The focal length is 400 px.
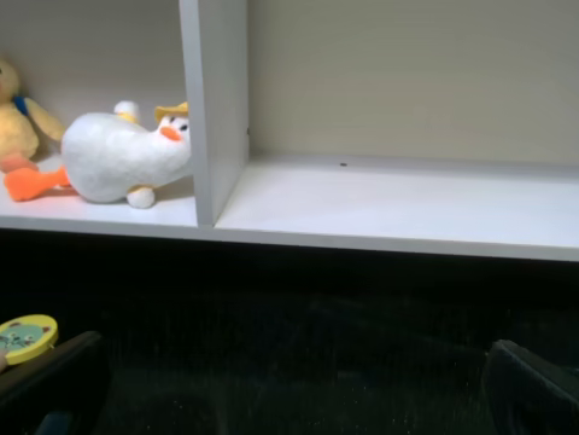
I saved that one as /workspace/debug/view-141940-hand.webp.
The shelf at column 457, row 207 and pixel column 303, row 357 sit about 18.8 cm from each other.
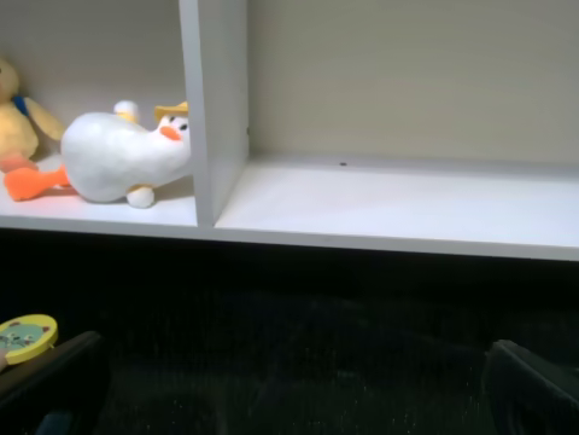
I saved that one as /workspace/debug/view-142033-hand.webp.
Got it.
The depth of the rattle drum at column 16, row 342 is 29.8 cm.
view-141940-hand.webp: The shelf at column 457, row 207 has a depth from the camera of 35.0 cm.
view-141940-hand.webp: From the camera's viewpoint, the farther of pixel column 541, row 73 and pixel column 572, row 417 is pixel column 541, row 73.
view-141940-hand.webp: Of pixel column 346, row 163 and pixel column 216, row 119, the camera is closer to pixel column 216, row 119.
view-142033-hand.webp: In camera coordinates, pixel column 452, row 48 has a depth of 39.7 cm.
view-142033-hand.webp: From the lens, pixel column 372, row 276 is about 40.0 cm away.
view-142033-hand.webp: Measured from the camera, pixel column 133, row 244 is 45.5 cm away.
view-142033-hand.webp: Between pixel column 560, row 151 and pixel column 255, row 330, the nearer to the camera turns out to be pixel column 255, row 330.
